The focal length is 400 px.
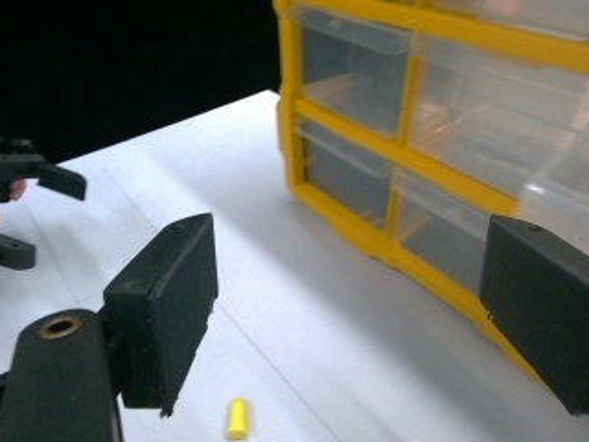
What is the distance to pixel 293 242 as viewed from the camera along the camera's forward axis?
398 mm

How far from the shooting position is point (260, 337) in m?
0.32

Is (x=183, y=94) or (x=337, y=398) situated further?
(x=183, y=94)

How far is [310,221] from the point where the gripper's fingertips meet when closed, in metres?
0.31

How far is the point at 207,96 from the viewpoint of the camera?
118.1 cm

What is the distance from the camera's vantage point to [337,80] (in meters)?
0.32

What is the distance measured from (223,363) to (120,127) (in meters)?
0.93

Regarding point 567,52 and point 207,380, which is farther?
point 207,380

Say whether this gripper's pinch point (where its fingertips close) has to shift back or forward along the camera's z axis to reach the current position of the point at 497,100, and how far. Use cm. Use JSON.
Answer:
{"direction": "forward", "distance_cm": 11.2}

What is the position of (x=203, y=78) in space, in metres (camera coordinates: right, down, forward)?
(-0.258, -0.407, 1.150)

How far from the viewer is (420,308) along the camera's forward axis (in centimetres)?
33.1

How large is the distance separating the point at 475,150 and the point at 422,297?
142 millimetres

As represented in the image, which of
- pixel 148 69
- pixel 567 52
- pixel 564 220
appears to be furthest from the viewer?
pixel 148 69

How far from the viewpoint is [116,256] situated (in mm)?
394

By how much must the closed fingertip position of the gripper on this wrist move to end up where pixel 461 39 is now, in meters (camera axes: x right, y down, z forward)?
(0.080, -0.108, 0.107)

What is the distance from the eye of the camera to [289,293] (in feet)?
1.15

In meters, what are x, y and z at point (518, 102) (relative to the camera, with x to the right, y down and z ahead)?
(0.124, -0.066, 0.215)

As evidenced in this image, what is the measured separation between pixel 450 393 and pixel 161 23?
104.9 cm

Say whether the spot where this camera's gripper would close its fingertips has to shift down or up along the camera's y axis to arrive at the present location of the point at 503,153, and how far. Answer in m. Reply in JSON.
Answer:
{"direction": "up", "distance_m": 0.047}

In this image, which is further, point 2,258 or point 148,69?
point 148,69

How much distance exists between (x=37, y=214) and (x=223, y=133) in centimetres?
24.8

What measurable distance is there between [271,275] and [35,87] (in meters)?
0.85

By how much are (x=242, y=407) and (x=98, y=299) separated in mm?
172

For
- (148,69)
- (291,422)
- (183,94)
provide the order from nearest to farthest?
(291,422)
(148,69)
(183,94)

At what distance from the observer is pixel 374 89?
29.4 centimetres

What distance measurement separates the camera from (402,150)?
0.959 feet

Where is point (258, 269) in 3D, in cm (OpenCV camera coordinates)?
(-3.3, 4.5, 37.3)
